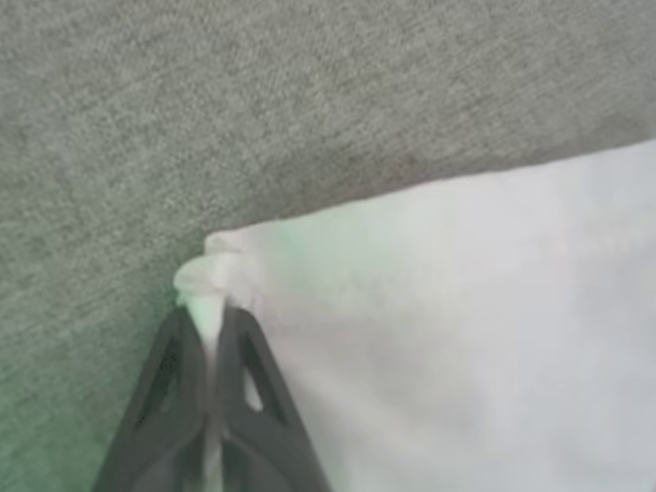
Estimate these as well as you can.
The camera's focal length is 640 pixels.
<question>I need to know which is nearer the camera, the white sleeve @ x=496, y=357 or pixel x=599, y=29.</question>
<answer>The white sleeve @ x=496, y=357.</answer>
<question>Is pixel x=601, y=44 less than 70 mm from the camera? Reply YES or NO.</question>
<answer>NO.</answer>
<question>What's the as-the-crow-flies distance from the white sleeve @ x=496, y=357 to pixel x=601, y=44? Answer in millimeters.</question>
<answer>76 mm.</answer>
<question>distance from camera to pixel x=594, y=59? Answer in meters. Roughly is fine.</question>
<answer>0.15 m.</answer>
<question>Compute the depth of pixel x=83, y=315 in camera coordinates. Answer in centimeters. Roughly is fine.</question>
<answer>10 cm.</answer>
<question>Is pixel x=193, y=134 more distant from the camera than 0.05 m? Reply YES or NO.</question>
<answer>YES.</answer>
